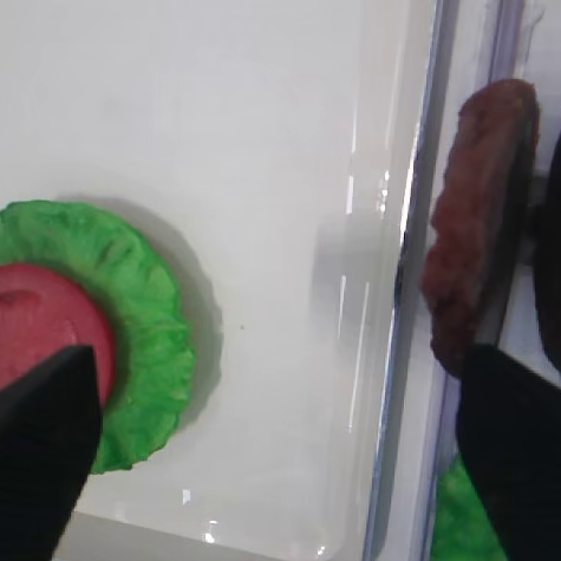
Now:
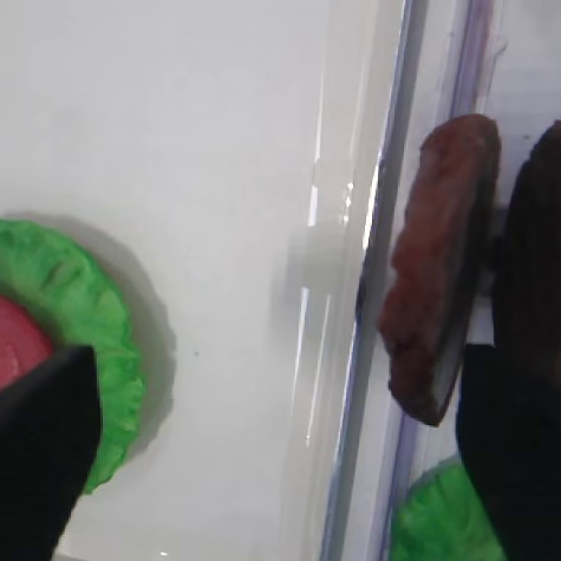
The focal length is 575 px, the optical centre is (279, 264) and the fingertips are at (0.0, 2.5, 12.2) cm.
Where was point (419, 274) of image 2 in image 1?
[459, 233]
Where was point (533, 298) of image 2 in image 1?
out of view
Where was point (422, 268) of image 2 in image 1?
[461, 227]
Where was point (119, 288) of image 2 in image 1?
[168, 265]
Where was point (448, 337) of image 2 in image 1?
[489, 298]
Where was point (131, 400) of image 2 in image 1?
[182, 371]
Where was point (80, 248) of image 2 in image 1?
[131, 227]
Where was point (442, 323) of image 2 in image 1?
[483, 279]
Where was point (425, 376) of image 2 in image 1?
[467, 332]
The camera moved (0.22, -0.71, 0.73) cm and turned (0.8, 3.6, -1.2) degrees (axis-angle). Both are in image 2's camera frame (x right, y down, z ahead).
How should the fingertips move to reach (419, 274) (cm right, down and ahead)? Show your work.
In image 1: (459, 233)
Lens distortion: small
Corrected for the turn = (459, 233) rotated by (-0.8, -3.6, 1.2) degrees = (420, 245)
Parallax in y = 245 − 274 = -29 px
Pixels from centre = 245 − 264 = -19 px
Depth = (focal length × move down − pixels from centre × move ahead) ÷ parallax = (575 × (-0.71) − (-19) × 0.73) ÷ (-29) = (-408.25 − (-13.87)) ÷ (-29) = -394.38 ÷ (-29) = 13.6 cm
Right of the camera = (x − centre x) × depth ÷ focal length = (419 − 279) × 13.6 ÷ 575 = 3.3 cm
Down from the camera = (y − centre y) × depth ÷ focal length = (274 − 264) × 13.6 ÷ 575 = 0.2 cm
Offset = (right, down, depth) − fingertips = (3.3, 0.2, 13.6) − (0.0, 2.5, 12.2) = (3.3, -2.3, 1.4) cm
If I closed now, would that point be between the fingertips? no
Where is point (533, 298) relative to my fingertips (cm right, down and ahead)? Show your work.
In image 1: out of view, so can't triangulate
Depth ≈ 16.3 cm
Right of the camera = (x − centre x) × depth ÷ focal length = (533 − 279) × 16.3 ÷ 575 = 7.2 cm
Down from the camera = (y − centre y) × depth ÷ focal length = (298 − 264) × 16.3 ÷ 575 = 1.0 cm
Offset = (right, down, depth) − fingertips = (7.2, 1.0, 16.3) − (0.0, 2.5, 12.2) = (7.2, -1.5, 4.1) cm
If I closed now, would that point be between the fingertips? no
